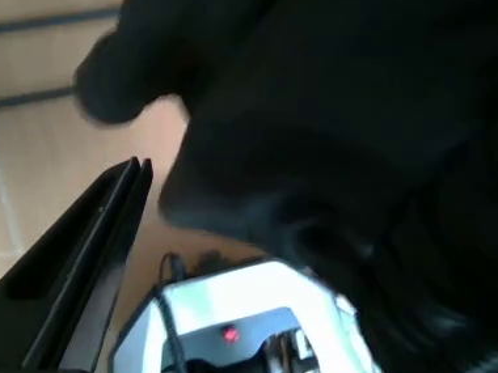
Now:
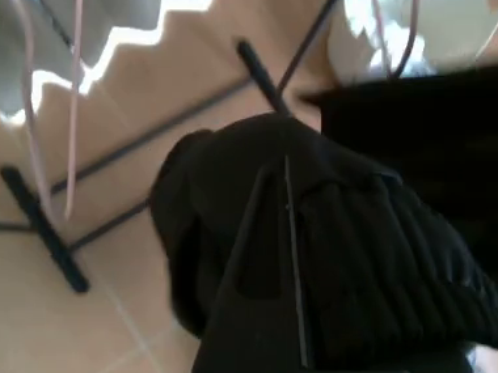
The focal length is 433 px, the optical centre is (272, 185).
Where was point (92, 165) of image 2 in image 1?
[27, 21]
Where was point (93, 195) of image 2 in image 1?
[13, 58]
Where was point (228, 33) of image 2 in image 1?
out of view
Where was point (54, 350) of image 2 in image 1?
out of view
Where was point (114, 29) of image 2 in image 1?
out of view
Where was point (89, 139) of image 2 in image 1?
out of view
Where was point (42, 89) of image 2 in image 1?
out of view
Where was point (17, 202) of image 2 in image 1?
out of view
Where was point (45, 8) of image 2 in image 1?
out of view
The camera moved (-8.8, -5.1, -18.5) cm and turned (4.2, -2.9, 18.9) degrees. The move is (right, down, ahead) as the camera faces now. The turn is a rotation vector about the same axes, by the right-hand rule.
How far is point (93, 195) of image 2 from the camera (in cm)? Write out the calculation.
Same point in image 1: (13, 58)
Lens distortion: small
Corrected for the turn = (13, 58) rotated by (-4.2, 2.9, -18.9) degrees = (24, 177)
Parallax in x = 24 - 93 = -69 px
Pixels from centre = 24 - 272 = -248 px
Depth = (focal length * move right - pixels from centre * move ahead) / parallax = (433 * (-8.8) - (-248) * (-18.5)) / (-69) = (-3810.4 - 4588) / (-69) = -8398.4 / (-69) = 121.7 cm
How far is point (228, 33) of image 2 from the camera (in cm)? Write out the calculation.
Same point in image 1: out of view, so can't triangulate
Depth by eye ~ 133.2 cm
